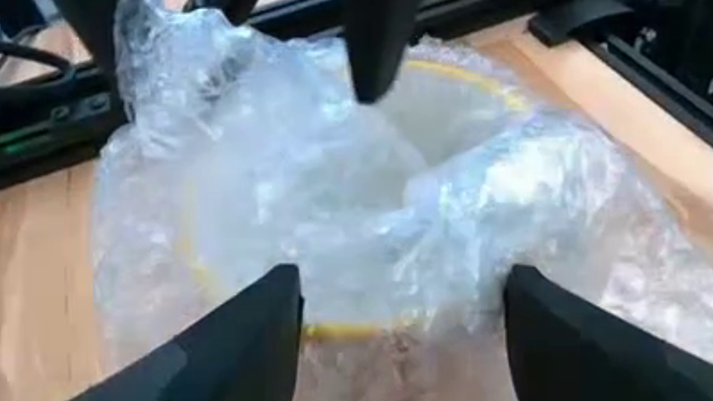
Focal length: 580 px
Q1. How far must you still advance to be level with the bubble wrap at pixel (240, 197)?
A1. 3 cm.

Q2. What lateral offset separates the bubble wrap from the gripper's fingertips?
A2. Left by 4 cm.

